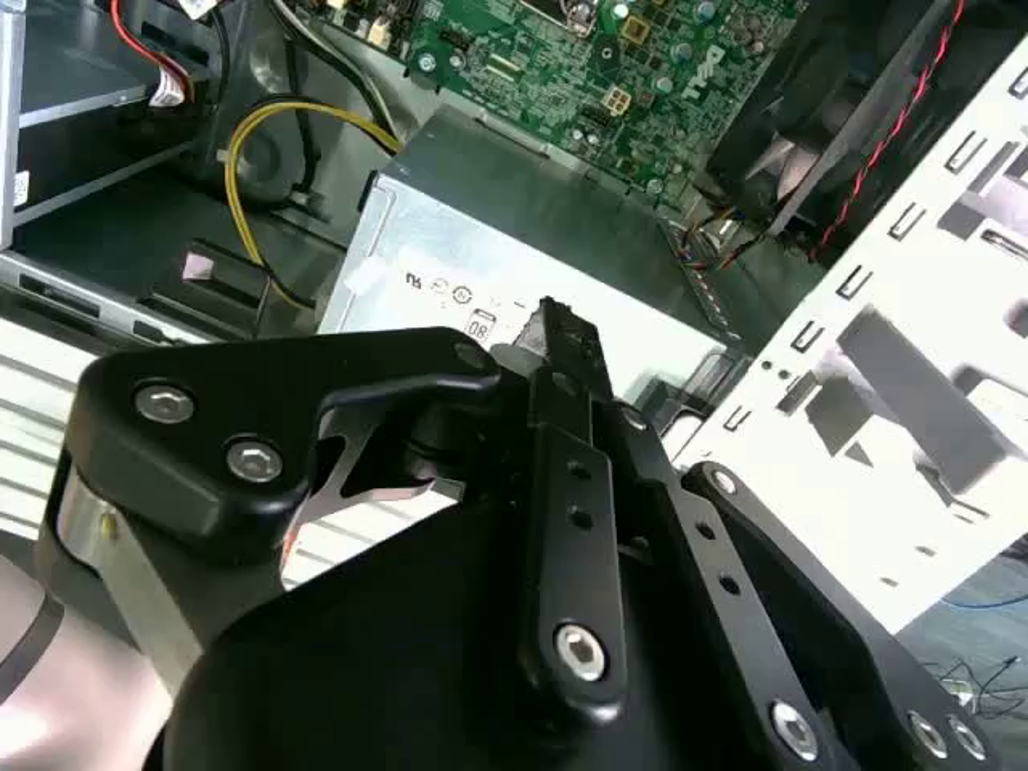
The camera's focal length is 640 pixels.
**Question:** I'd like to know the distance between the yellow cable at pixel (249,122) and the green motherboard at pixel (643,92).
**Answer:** ~18.4cm

